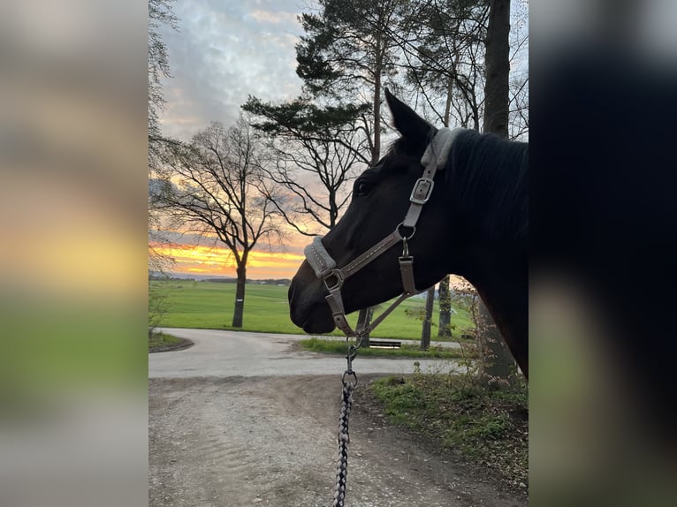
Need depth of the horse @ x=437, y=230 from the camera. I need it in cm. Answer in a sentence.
From the viewpoint of this photo, the horse @ x=437, y=230 is 128.0 centimetres away.
